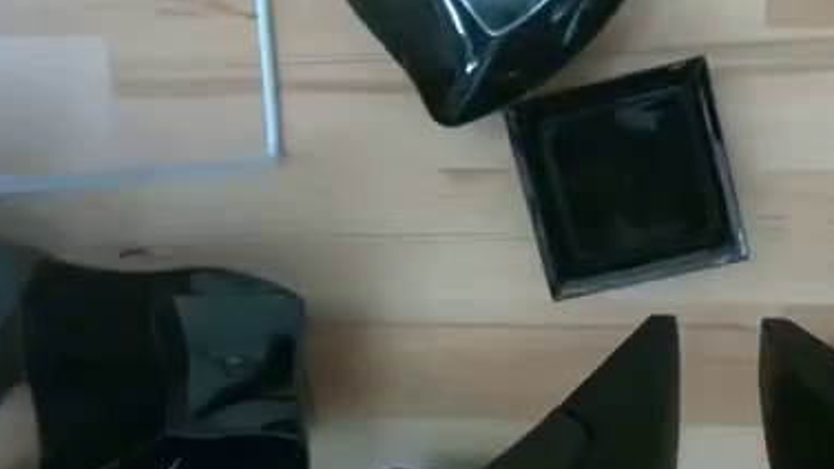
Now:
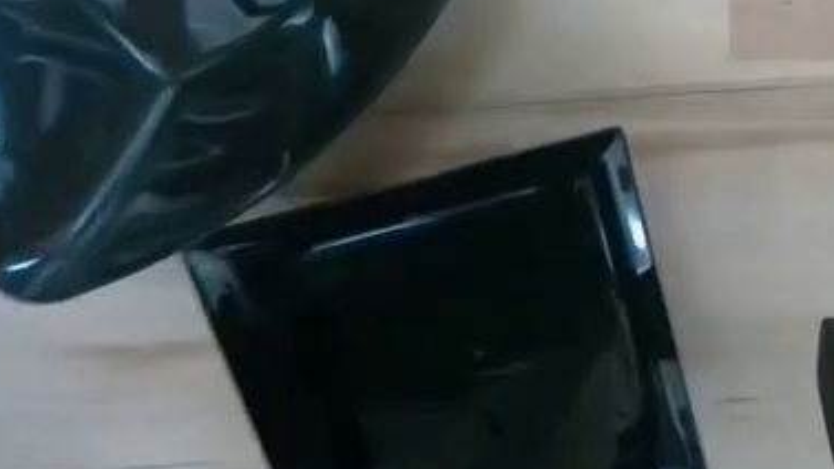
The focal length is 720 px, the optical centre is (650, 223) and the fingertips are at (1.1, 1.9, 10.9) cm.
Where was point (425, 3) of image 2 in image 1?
[615, 1]
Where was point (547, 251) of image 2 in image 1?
[668, 121]
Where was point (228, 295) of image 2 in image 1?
[519, 138]
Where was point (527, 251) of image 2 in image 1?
[658, 120]
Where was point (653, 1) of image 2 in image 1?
out of view
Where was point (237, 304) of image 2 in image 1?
[520, 144]
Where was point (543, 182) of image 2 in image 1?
[664, 88]
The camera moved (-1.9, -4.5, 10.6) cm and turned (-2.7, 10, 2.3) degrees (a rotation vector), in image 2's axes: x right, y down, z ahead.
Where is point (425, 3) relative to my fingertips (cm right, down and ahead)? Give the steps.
Match in image 1: (615, 1)
Lens distortion: small
With the camera's turn undone = (615, 1) rotated by (2.7, -10, -2.3) degrees = (475, -39)
Parallax in x = 475 - 425 = 50 px
Pixels from centre = 475 - 650 = -175 px
Depth = (focal length * move right - pixels from centre * move ahead) / parallax = (720 * (-1.9) - (-175) * 10.6) / 50 = (-1368 - (-1855)) / 50 = 487 / 50 = 9.7 cm
Right of the camera = (x - centre x) * depth / focal length = (425 - 650) * 9.7 / 720 = -3.0 cm
Down from the camera = (y - centre y) * depth / focal length = (3 - 223) * 9.7 / 720 = -3.0 cm
From the fingertips = (right, down, depth) - fingertips = (-3.0, -3.0, 9.7) - (1.1, 1.9, 10.9) = (-4.1, -4.9, -1.2) cm
Between the fingers? no
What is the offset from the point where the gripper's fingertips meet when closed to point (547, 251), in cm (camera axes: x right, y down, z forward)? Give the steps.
Match in image 1: (668, 121)
Lens distortion: small
With the camera's turn undone = (668, 121) rotated by (2.7, -10, -2.3) degrees = (536, 87)
Parallax in y = 87 - 251 = -164 px
Pixels from centre = 87 - 223 = -136 px
Depth = (focal length * move down - pixels from centre * move ahead) / parallax = (720 * (-4.5) - (-136) * 10.6) / (-164) = (-3240 - (-1441.6)) / (-164) = -1798.4 / (-164) = 11.0 cm
Right of the camera = (x - centre x) * depth / focal length = (547 - 650) * 11.0 / 720 = -1.6 cm
Down from the camera = (y - centre y) * depth / focal length = (251 - 223) * 11.0 / 720 = 0.4 cm
From the fingertips = (right, down, depth) - fingertips = (-1.6, 0.4, 11.0) - (1.1, 1.9, 10.9) = (-2.7, -1.5, 0.1) cm
Between the fingers? maybe
